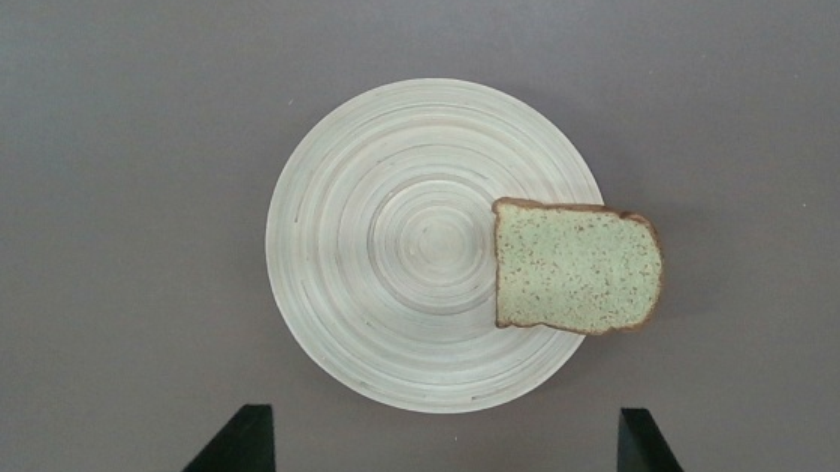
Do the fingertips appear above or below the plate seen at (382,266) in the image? Below
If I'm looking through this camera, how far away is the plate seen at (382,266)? Approximately 53.5 cm
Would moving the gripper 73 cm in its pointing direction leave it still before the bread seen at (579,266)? No
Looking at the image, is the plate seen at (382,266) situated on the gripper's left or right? Left
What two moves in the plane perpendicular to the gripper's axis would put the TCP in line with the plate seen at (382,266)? 8.5 cm left, 3.2 cm down
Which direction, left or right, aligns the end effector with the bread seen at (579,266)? Right
